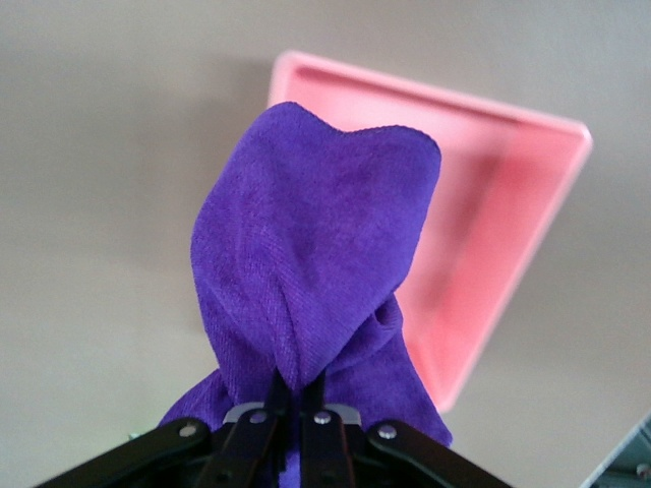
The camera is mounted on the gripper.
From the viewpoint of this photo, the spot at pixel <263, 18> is 34.3 centimeters away.
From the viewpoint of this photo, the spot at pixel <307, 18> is 34.4 centimeters away.
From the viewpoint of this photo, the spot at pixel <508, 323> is 51.1 centimeters away.
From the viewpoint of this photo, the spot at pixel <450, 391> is 43.7 centimeters away.
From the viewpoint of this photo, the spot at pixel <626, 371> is 55.6 centimeters away.
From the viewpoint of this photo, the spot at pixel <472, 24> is 34.8 centimeters away.
